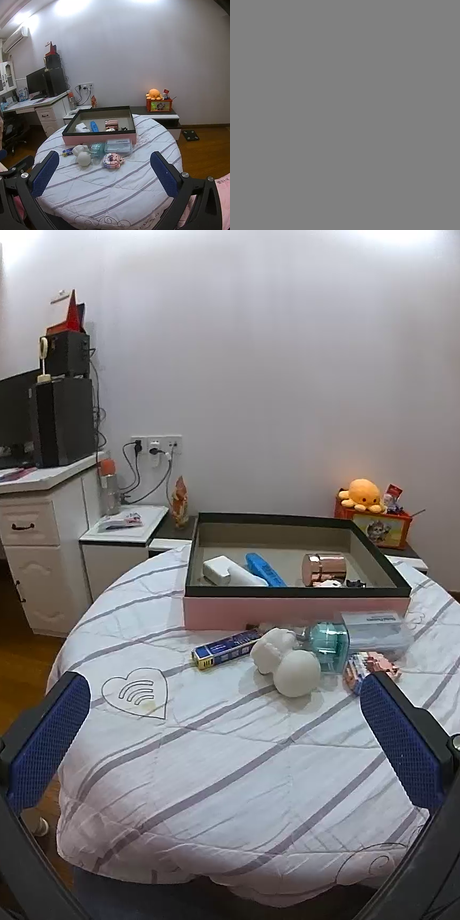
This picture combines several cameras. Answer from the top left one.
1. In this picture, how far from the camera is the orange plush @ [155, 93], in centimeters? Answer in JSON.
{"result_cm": 124.8}
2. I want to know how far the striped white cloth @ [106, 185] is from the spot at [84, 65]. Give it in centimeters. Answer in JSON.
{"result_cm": 150.6}
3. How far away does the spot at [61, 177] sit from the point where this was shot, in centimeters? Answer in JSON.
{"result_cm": 25.3}
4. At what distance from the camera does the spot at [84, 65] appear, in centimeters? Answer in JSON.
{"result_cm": 138.7}
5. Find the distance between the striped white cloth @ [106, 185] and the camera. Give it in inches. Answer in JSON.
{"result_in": 9.3}
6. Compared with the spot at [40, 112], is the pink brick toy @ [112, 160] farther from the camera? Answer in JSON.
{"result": false}
